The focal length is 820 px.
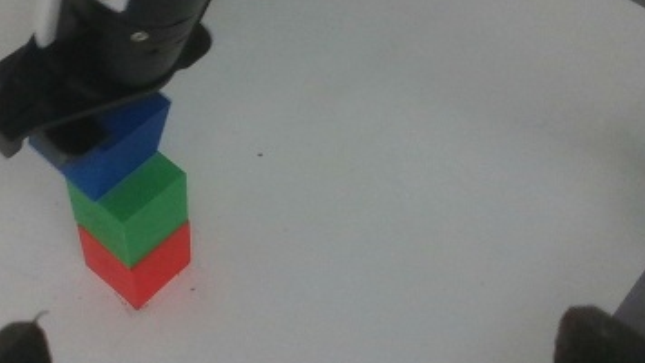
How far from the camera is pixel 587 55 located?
69.7cm

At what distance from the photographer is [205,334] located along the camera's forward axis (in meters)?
0.526

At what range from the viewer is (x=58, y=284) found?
53.7 centimetres

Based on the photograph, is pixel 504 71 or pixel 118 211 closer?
pixel 118 211

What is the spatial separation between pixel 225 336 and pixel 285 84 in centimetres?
22.0

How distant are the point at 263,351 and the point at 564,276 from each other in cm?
21.3

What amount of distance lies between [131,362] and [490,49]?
0.387 meters

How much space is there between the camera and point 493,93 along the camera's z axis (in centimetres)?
66.5

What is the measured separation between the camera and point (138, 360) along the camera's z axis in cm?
51.2

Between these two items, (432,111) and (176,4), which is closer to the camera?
(176,4)

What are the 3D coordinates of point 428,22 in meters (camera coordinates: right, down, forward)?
(0.090, -0.136, 0.705)

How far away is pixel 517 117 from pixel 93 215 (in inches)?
13.61

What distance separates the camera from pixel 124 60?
32.2cm

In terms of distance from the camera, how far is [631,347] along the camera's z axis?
10.2 centimetres

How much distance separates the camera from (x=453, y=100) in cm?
65.6

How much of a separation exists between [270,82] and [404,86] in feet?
0.354

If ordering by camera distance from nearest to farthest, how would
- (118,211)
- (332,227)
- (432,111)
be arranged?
(118,211)
(332,227)
(432,111)

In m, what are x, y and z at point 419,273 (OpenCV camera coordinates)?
(0.066, 0.063, 0.565)

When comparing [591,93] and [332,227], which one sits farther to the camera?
[591,93]

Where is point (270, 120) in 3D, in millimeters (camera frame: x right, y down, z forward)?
(-40, -47, 631)

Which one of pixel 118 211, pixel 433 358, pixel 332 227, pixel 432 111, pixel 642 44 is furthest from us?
pixel 642 44

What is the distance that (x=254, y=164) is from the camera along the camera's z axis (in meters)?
0.606

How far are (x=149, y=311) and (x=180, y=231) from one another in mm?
62
